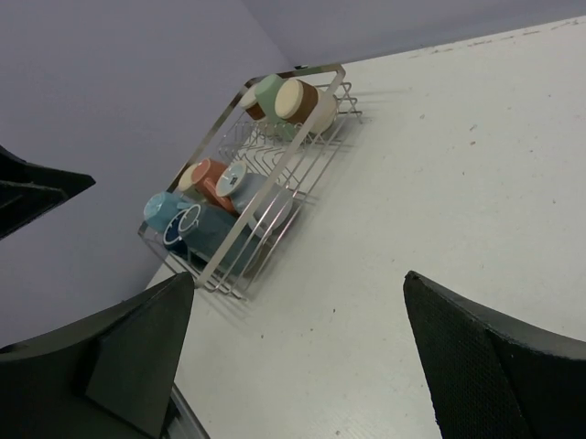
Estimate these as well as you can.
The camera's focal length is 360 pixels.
Q: How far is the spot at (119, 109) beyond the spot at (341, 159) as seen from the camera, in centimeters? Reply in plain English.
A: The spot at (119, 109) is 13.7 centimeters farther back.
Q: How far is the spot at (174, 89) beyond the spot at (312, 103) as seen from the camera, in centimeters? Reply in plain English.
A: The spot at (174, 89) is 22.5 centimeters farther back.
Q: How far is the spot at (24, 156) beyond the spot at (455, 58) as seen from the camera, in centimeters? Reply in plain English.
A: The spot at (24, 156) is 10.3 centimeters farther back.
Q: Camera-to-spot at (320, 142) range, in centimeters? Reply in plain English.
A: About 66.6 centimeters from the camera.
Q: Could you work out the distance between the spot at (312, 103) and the spot at (24, 156), in centimeters? Reply in plain English.
A: I'd say 54.5 centimeters.
